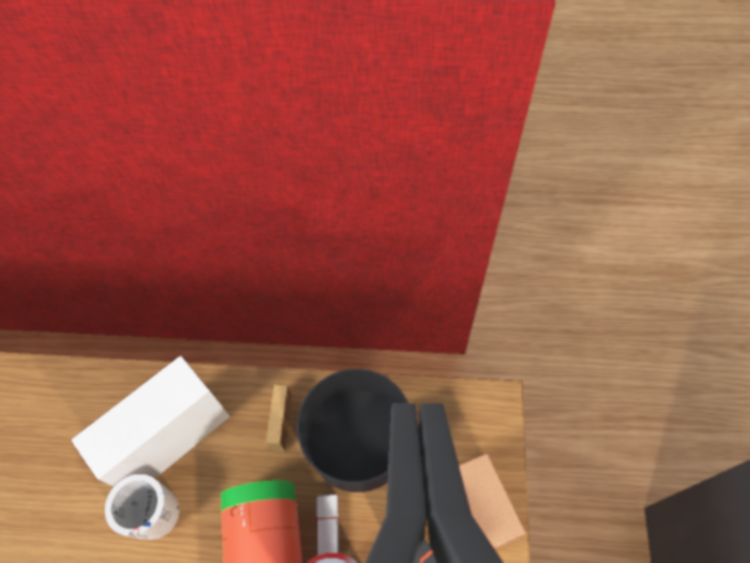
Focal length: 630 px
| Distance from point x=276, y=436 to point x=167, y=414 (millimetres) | 97 |
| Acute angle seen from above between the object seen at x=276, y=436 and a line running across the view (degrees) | 87 |
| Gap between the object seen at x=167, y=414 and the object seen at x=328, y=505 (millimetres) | 116 |
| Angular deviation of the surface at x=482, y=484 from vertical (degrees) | 90 |
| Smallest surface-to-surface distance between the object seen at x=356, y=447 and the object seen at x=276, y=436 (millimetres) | 19 |
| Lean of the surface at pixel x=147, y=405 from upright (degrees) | 90 |
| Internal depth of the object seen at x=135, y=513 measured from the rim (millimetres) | 46 |
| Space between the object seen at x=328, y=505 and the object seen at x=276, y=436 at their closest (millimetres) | 53 |
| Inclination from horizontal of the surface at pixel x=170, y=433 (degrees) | 90 |
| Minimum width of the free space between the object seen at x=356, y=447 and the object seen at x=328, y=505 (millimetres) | 6 |
